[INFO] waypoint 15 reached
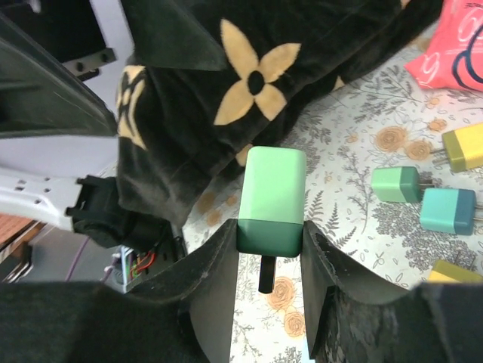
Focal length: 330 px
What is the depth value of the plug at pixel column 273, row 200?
about 132 millimeters

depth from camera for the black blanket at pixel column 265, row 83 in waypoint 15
about 426 millimeters

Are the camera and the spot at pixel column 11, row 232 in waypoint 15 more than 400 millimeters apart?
yes

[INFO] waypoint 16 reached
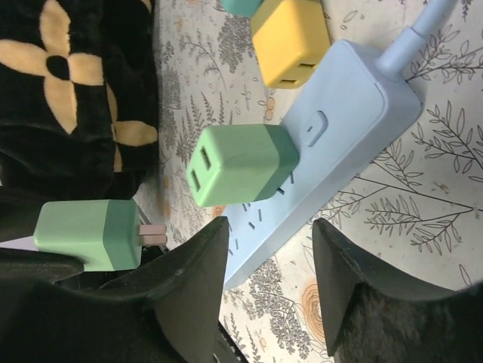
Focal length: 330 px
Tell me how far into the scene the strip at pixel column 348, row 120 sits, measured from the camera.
about 135 millimeters

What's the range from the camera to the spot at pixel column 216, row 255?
about 115 millimeters

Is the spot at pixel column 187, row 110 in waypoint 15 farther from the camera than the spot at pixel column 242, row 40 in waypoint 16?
yes

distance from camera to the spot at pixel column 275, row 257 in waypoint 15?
about 142 millimeters

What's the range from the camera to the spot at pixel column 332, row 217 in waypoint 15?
about 398 millimeters

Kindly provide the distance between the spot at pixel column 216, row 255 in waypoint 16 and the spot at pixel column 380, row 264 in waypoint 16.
about 55 millimeters

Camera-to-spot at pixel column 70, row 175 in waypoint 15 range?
about 803 millimeters

